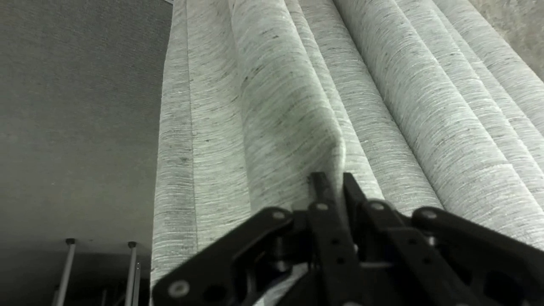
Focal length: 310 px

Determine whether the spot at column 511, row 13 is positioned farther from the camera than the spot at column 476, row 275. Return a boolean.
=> True
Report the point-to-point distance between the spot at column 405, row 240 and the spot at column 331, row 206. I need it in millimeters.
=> 36 millimeters
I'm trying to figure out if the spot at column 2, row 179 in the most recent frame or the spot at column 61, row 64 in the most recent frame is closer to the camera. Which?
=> The spot at column 61, row 64 in the most recent frame
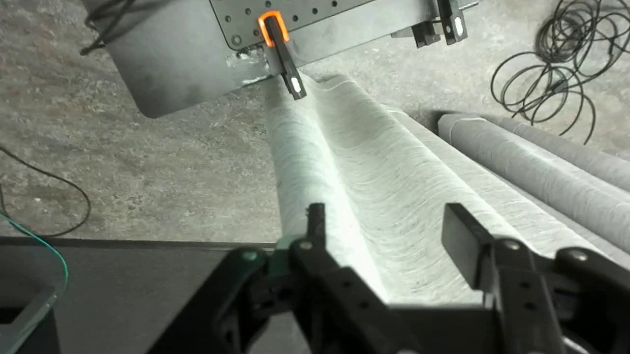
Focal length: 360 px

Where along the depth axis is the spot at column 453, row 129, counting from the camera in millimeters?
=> 1236 millimeters
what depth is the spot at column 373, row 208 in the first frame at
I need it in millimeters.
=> 126 millimeters
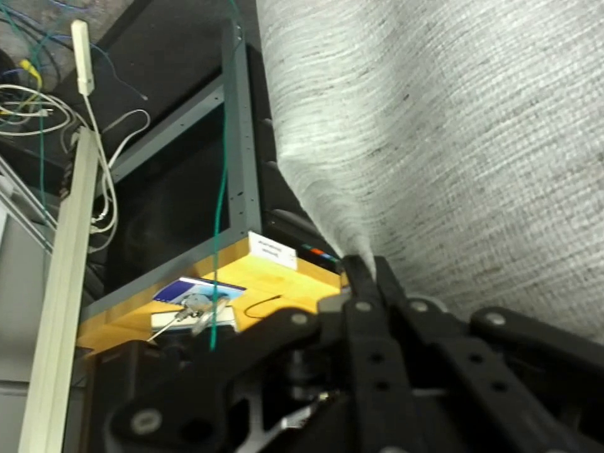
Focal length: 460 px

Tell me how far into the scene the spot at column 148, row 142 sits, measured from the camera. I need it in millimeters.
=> 1531 millimeters
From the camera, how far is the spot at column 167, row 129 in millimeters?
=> 1467 millimeters
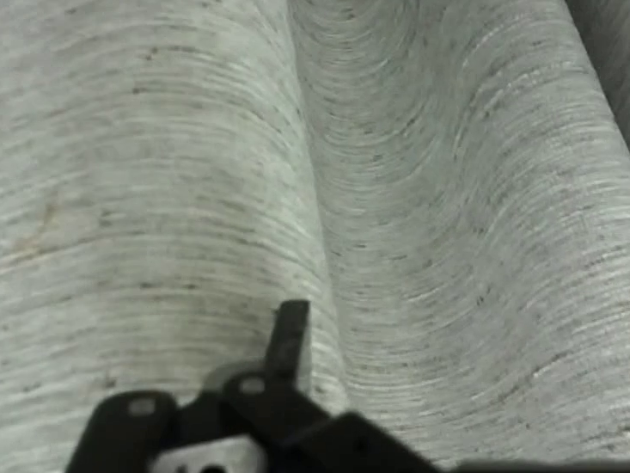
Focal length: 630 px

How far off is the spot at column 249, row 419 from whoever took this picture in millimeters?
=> 107 millimeters
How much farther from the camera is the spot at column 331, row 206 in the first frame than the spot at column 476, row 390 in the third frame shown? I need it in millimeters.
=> 39 millimeters
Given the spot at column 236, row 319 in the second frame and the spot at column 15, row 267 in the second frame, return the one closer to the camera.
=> The spot at column 236, row 319 in the second frame
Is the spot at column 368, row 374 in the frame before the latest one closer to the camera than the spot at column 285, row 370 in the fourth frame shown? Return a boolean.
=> True
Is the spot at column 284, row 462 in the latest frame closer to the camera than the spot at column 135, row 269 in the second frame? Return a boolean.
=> True
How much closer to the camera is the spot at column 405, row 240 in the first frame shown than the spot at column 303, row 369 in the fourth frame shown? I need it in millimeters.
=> 37 millimeters
